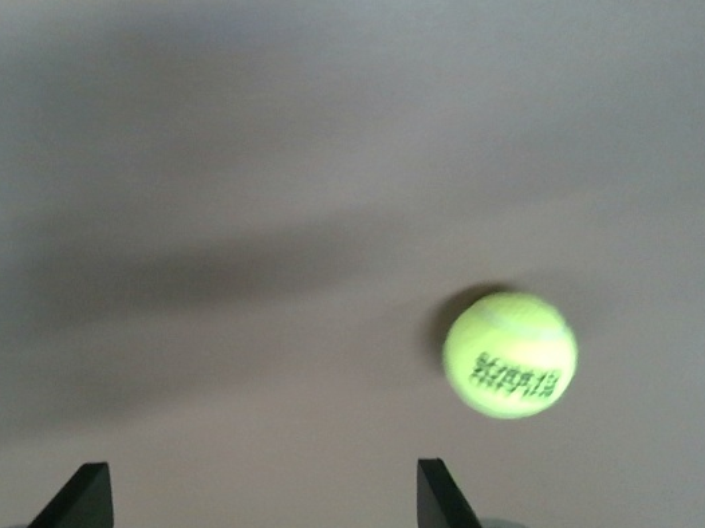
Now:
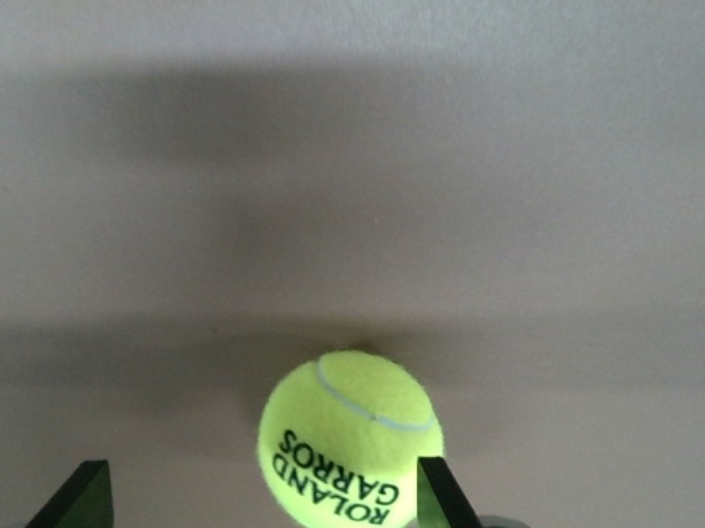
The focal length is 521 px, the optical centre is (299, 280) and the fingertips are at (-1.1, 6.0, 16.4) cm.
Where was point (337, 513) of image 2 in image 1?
[520, 400]
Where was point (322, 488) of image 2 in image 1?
[509, 387]
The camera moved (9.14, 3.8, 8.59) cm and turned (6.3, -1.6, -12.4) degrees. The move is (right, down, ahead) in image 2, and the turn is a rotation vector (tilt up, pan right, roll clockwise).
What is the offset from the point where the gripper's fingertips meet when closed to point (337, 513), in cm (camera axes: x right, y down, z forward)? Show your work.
Same point in image 1: (520, 400)
Lens distortion: small
Corrected for the turn = (520, 400) rotated by (-6.3, 1.6, 12.4) degrees = (507, 513)
Shift in x = 507 - 337 = 170 px
Pixels from centre = 507 - 299 = 208 px
Depth = (focal length * move right - pixels from centre * move ahead) / shift = (521 * 9.14 - 208 * 8.59) / 170 = (4761.94 - 1786.72) / 170 = 2975.22 / 170 = 17.5 cm
Right of the camera = (x - centre x) * depth / focal length = (337 - 299) * 17.5 / 521 = 1.3 cm
Down from the camera = (y - centre y) * depth / focal length = (513 - 280) * 17.5 / 521 = 7.8 cm
Offset = (right, down, depth) - fingertips = (1.3, 7.8, 17.5) - (-1.1, 6.0, 16.4) = (2.4, 1.8, 1.1) cm
Between the fingers? no
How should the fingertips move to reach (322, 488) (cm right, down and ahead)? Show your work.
Same point in image 1: (509, 387)
Lens distortion: small
Corrected for the turn = (509, 387) rotated by (-6.3, 1.6, 12.4) degrees = (498, 496)
Shift in x = 498 - 322 = 176 px
Pixels from centre = 498 - 299 = 199 px
Depth = (focal length * move right - pixels from centre * move ahead) / shift = (521 * 9.14 - 199 * 8.59) / 176 = (4761.94 - 1709.41) / 176 = 3052.53 / 176 = 17.3 cm
Right of the camera = (x - centre x) * depth / focal length = (322 - 299) * 17.3 / 521 = 0.8 cm
Down from the camera = (y - centre y) * depth / focal length = (488 - 280) * 17.3 / 521 = 6.9 cm
Offset = (right, down, depth) - fingertips = (0.8, 6.9, 17.3) - (-1.1, 6.0, 16.4) = (1.9, 0.9, 0.9) cm
Between the fingers? maybe
